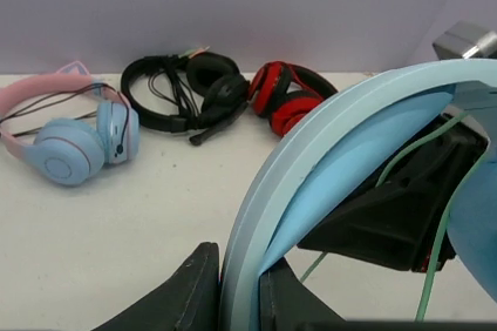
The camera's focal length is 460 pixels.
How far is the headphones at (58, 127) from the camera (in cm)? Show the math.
Real size ≈ 15.9 cm
Edge pixels: (3, 143), (130, 108)
Apparent size = √((130 − 3)² + (143 − 108)²) = 132 px
Distance = focal length × real size ÷ apparent size = 460 × 15.9 ÷ 132 = 55.4 cm
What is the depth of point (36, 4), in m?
0.609
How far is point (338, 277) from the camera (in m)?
0.622
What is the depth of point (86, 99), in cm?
66.9
